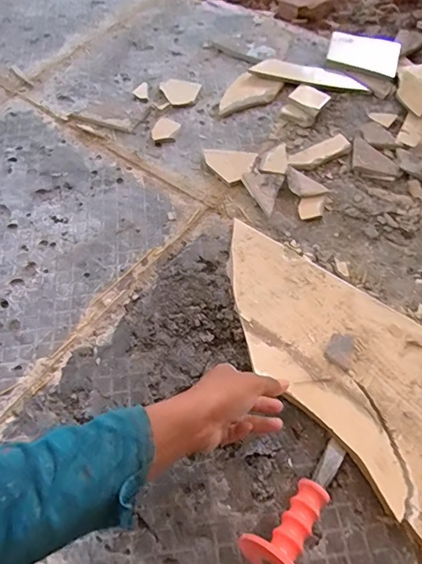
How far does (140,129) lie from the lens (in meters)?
0.82

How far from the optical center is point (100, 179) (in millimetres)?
766

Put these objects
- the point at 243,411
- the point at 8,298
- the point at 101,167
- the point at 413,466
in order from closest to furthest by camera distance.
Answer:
the point at 243,411 → the point at 413,466 → the point at 8,298 → the point at 101,167

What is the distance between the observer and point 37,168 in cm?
79.6

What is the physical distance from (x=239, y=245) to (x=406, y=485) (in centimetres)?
37.1

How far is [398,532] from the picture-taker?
466 mm

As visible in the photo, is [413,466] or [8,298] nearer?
[413,466]

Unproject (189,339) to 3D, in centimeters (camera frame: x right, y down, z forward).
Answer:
(-2.9, 7.8, 59.9)

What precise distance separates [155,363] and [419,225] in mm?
440

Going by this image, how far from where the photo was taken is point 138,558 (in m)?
0.47

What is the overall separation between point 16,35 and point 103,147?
1.534 ft

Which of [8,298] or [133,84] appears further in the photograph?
[133,84]

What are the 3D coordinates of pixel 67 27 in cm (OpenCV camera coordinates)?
(-33.3, -58.7, 102.2)

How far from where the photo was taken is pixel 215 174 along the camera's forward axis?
0.75 meters

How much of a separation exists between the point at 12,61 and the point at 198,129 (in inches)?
19.14

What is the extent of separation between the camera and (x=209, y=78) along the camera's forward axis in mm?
894

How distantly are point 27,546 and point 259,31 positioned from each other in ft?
3.26

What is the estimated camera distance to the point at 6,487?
0.31 metres

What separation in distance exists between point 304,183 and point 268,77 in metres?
0.29

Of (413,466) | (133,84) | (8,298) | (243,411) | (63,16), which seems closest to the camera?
(243,411)

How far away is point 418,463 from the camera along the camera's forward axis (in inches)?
19.38

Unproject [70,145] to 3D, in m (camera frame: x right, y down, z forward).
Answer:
(-0.262, -0.254, 0.821)

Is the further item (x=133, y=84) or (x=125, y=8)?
(x=125, y=8)
